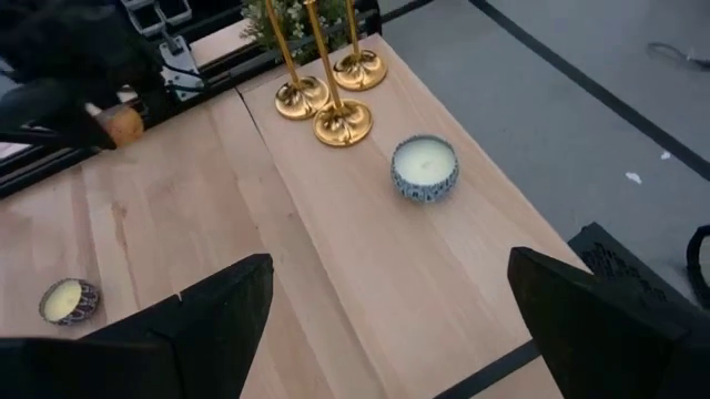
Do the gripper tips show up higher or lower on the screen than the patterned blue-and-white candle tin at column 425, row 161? lower
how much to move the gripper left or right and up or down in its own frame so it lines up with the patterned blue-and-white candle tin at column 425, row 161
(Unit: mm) 52 right; 25 down
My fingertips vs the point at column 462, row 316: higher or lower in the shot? higher
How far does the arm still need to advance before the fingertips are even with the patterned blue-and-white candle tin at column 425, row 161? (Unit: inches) 9.0
